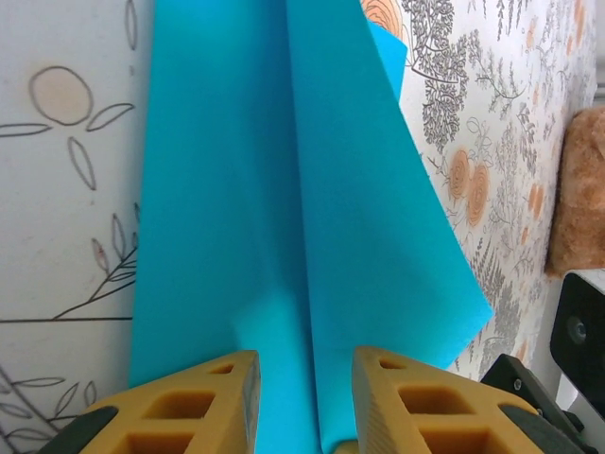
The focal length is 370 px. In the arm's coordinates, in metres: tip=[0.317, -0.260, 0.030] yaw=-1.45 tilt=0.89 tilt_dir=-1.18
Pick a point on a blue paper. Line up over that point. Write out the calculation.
Blue paper: pixel (228, 257)
Going straight down, the gripper lands at: (272, 349)
Offset right in the picture ~ -0.012 m
Offset up in the picture ~ 0.029 m
Picture right, in the arm's axes = (cos(yaw), sin(yaw)) = (cos(-1.45), sin(-1.45)) = (0.121, -0.993)
Picture up, in the arm's axes = (-sin(yaw), cos(yaw)) = (0.993, 0.121)
Move = offset right * picture right + offset up * picture up = -0.012 * (0.121, -0.993) + 0.029 * (0.993, 0.121) = (0.027, 0.015) m
New position = tip + move = (0.317, -0.260) + (0.027, 0.015) = (0.344, -0.245) m
Length of the move = sqrt(0.027**2 + 0.015**2) = 0.031 m
Lined up already (within 0.02 m)? 0.031 >= 0.02, so no
